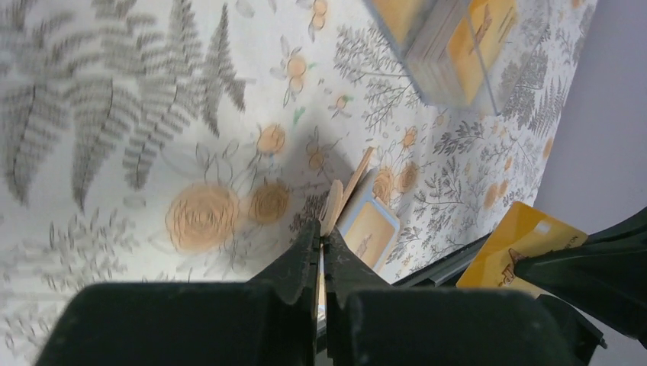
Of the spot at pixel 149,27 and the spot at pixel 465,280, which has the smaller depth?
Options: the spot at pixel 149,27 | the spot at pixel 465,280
the spot at pixel 149,27
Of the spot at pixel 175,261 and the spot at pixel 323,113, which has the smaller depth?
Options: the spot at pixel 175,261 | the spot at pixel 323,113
the spot at pixel 175,261
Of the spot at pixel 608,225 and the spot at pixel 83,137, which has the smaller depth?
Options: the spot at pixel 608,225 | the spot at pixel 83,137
the spot at pixel 83,137
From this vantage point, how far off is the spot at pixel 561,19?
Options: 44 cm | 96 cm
44 cm
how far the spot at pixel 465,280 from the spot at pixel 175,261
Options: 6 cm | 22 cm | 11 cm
22 cm
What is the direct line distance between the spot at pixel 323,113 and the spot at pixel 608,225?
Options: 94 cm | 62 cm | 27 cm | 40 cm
62 cm
